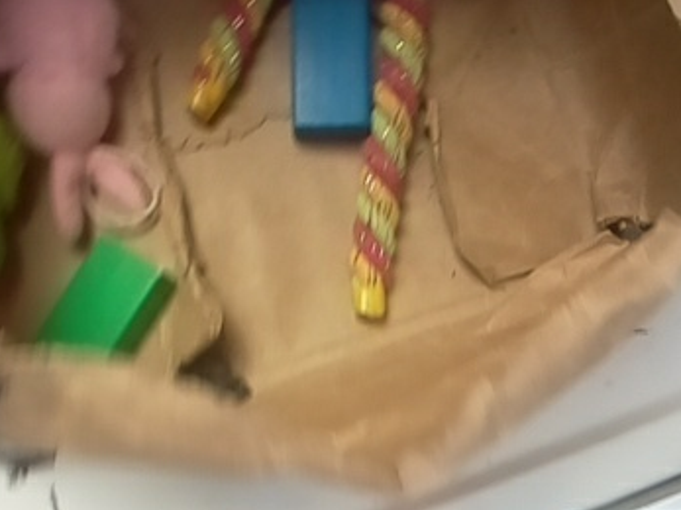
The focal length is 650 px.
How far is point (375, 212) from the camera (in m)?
0.262
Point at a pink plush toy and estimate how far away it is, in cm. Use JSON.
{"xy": [50, 16], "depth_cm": 22.2}
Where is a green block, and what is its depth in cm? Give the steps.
Pixel: (116, 297)
Edge pixels: (69, 285), (146, 333)
Apparent size = sqrt((146 - 69)^2 + (333 - 285)^2) = 91 px
Real size: about 3.5 cm
Depth = focal length * real size / apparent size = 650 * 3.5 / 91 = 25.0 cm
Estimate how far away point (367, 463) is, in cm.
12.9
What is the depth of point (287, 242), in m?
0.278
